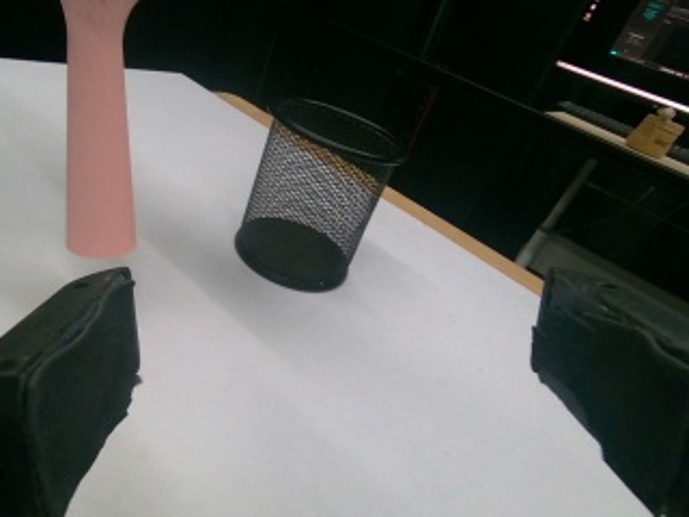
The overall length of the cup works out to 4.9 inches.
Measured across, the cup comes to 3.0 inches.
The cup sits 10.6 inches from the camera.
